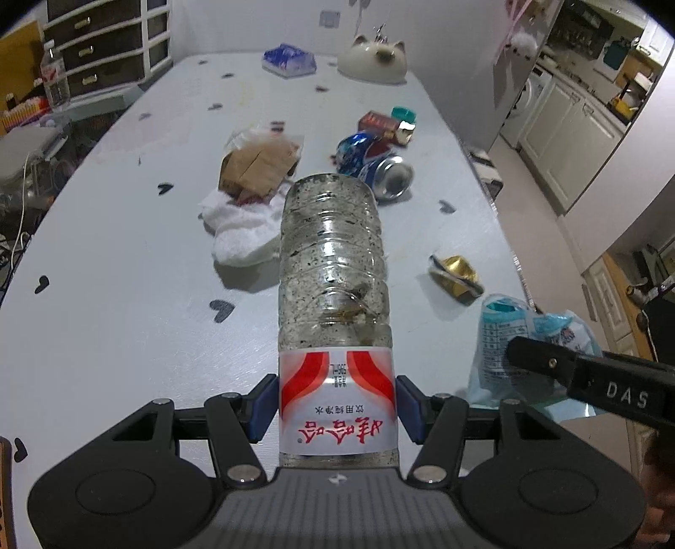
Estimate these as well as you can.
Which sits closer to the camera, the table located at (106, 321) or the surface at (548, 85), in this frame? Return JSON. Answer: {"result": "table located at (106, 321)"}
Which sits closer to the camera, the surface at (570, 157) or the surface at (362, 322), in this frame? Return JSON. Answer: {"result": "surface at (362, 322)"}
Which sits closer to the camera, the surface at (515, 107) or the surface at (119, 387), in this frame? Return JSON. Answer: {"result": "surface at (119, 387)"}
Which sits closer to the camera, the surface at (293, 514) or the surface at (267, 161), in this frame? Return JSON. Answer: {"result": "surface at (293, 514)"}
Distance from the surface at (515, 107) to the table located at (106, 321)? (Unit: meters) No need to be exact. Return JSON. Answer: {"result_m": 3.03}
